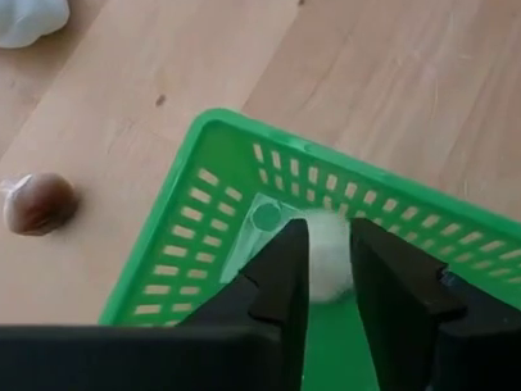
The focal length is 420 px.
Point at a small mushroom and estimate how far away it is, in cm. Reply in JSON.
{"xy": [40, 196], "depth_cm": 17.5}
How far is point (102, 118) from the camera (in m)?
0.20
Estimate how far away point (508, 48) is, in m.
0.19
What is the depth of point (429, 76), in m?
0.19
